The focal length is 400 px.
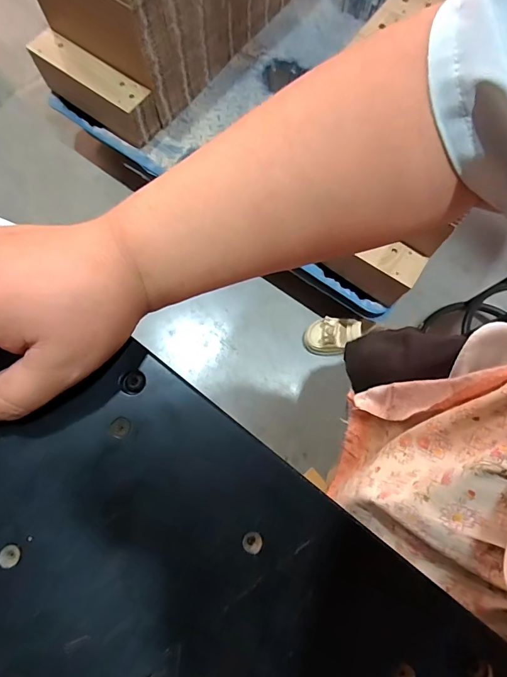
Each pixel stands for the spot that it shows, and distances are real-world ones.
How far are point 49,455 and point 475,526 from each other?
0.998 ft

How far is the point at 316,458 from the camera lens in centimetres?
106.7

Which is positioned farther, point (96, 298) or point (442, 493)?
point (442, 493)

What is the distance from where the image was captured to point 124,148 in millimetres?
1109

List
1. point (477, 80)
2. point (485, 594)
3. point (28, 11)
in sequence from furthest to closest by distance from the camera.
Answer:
point (28, 11) > point (485, 594) > point (477, 80)

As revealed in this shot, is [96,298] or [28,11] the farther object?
[28,11]

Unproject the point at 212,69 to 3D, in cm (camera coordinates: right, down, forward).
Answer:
(-11.9, -78.0, 113.7)

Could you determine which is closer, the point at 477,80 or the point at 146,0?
the point at 477,80

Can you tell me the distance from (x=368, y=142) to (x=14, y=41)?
5.743 ft

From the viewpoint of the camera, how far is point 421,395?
468 mm

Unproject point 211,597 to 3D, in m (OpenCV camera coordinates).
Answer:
(-0.019, 0.115, 0.180)

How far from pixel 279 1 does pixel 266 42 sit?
126 mm

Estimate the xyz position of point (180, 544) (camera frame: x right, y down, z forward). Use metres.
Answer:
(-0.034, 0.095, 0.185)

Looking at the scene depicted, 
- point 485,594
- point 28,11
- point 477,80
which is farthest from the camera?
point 28,11

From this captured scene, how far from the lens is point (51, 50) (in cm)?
103.4

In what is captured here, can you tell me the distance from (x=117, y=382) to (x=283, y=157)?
0.14 meters

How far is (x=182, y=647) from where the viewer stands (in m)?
0.18

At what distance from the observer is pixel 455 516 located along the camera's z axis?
1.053ft

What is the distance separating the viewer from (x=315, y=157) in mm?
169

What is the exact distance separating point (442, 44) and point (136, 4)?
932mm

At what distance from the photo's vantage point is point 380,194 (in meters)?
0.18

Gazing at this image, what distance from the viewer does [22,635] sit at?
6.90 inches

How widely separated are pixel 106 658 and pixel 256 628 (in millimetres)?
65
